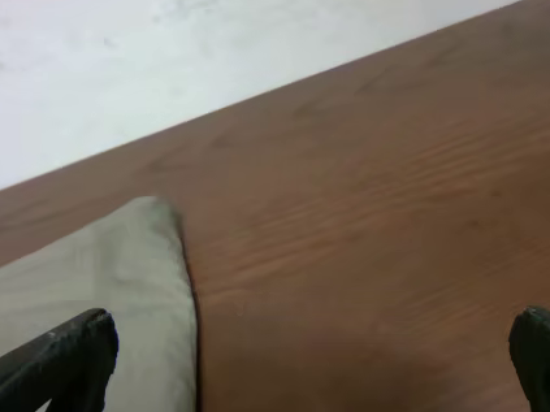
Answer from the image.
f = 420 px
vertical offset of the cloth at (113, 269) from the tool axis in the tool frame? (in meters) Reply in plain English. The TCP, moving up or down in gripper coordinates to center on the cloth at (113, 269), needs to go 0.140 m down.
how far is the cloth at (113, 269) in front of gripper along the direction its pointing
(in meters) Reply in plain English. The approach-axis offset between the TCP and the cloth is 0.201 m.
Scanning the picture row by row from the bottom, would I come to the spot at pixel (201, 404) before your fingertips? Yes.
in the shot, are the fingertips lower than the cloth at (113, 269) Yes.
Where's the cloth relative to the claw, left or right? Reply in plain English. Horizontally, the cloth is offset from the gripper to the left.
